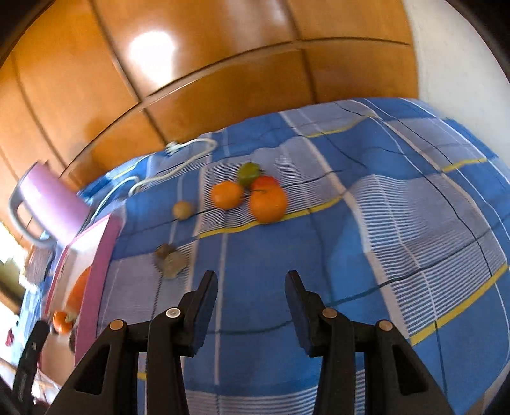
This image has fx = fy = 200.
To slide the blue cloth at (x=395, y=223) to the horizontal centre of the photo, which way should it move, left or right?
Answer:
left
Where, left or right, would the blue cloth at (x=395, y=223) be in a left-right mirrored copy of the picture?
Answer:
left
